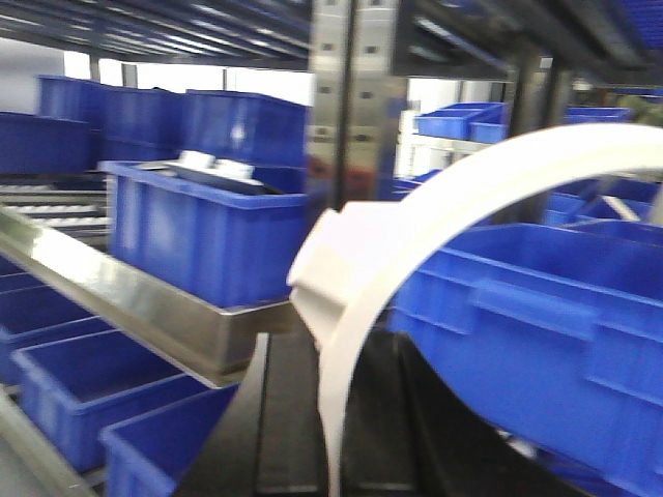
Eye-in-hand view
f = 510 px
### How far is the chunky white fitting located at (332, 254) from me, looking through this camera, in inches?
4.0in

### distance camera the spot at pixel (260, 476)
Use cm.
7.4cm

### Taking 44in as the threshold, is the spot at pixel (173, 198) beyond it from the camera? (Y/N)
N

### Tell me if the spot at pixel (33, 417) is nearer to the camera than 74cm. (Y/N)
N

